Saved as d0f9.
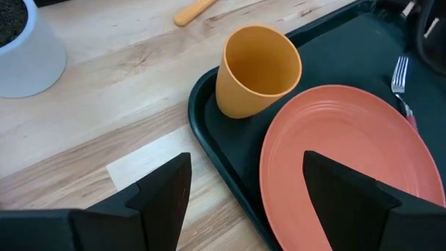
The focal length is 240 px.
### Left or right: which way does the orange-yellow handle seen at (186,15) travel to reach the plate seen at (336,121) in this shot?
Right

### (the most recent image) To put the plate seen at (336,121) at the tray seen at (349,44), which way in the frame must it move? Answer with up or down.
Up

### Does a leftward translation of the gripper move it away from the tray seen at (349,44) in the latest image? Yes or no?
Yes

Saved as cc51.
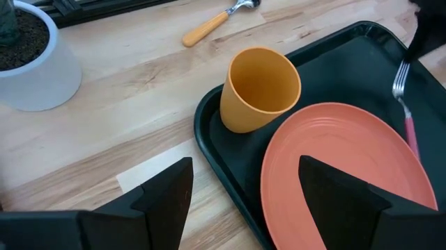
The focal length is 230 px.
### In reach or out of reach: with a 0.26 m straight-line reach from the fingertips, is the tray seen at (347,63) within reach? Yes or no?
No

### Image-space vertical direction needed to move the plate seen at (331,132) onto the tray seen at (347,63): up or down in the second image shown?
Up

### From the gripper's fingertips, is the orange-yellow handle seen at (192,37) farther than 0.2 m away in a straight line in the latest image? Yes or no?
Yes

